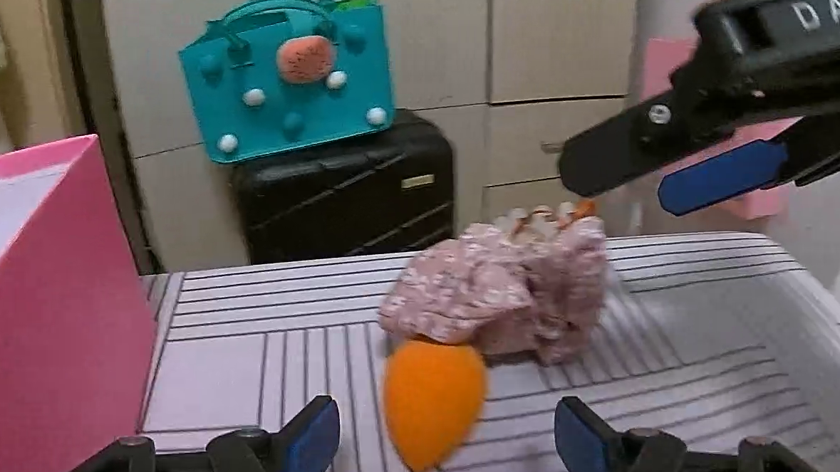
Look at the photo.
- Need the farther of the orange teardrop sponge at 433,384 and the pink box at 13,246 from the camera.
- That's the orange teardrop sponge.
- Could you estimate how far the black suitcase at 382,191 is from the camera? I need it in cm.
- Estimated at 81.5 centimeters.
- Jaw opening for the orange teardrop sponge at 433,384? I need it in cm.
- The orange teardrop sponge at 433,384: about 3.5 centimeters.
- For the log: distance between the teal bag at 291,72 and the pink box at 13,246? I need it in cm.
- 62.5 centimeters
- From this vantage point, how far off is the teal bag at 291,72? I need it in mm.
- Its depth is about 672 millimeters.
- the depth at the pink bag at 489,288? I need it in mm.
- I'd say 197 millimeters.
